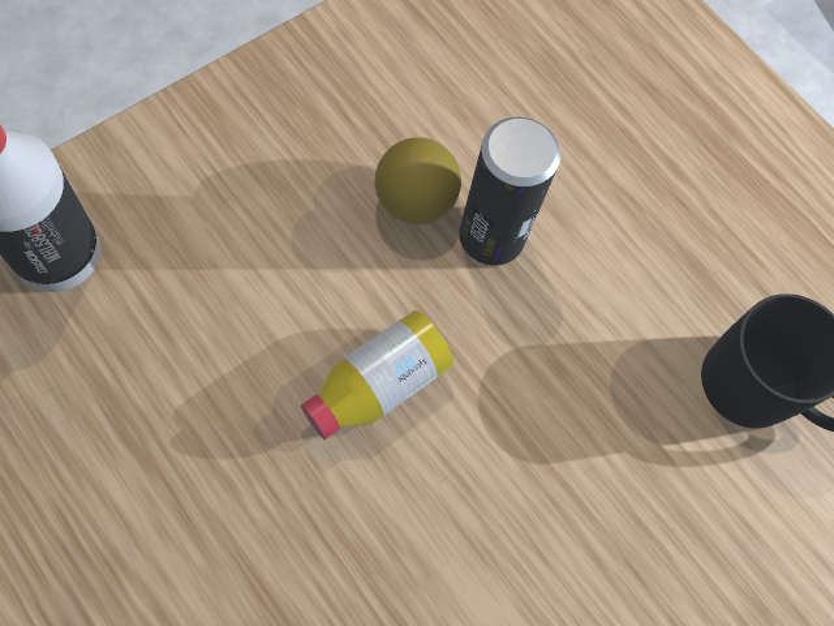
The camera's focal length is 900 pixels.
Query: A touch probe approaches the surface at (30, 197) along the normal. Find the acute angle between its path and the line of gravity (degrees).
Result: 60°
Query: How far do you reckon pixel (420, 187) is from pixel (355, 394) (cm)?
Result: 16.2 cm
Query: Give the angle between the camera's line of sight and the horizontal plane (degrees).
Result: 68°
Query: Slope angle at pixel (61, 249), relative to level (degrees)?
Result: 90°
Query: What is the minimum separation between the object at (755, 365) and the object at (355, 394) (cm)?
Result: 19.2 cm
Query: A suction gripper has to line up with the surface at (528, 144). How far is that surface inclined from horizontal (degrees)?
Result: 0°
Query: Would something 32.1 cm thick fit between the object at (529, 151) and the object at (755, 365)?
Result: no
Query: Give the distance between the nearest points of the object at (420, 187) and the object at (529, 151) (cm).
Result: 0.8 cm
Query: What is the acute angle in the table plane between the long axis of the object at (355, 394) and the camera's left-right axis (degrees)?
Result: 37°
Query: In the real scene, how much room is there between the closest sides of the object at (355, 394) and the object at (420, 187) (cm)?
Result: 7.3 cm
